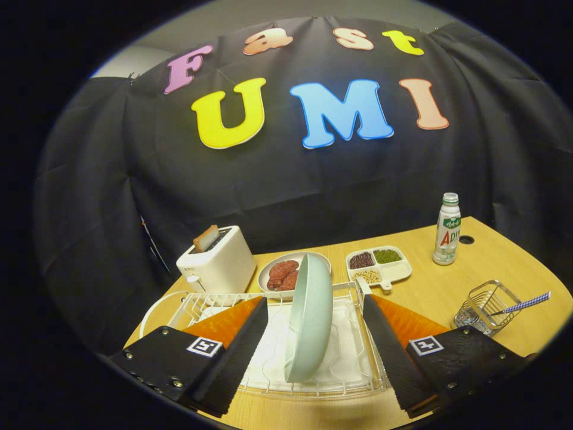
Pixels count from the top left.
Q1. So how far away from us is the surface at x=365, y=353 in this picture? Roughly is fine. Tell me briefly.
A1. From the viewpoint of this photo, the surface at x=365, y=353 is 212 mm away.

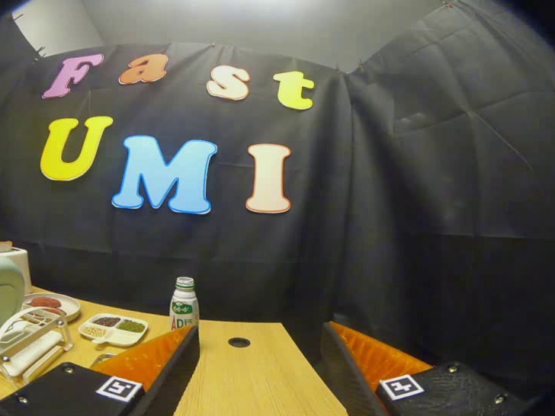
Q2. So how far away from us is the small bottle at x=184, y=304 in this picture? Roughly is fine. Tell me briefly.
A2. From the viewpoint of this photo, the small bottle at x=184, y=304 is 422 mm away.

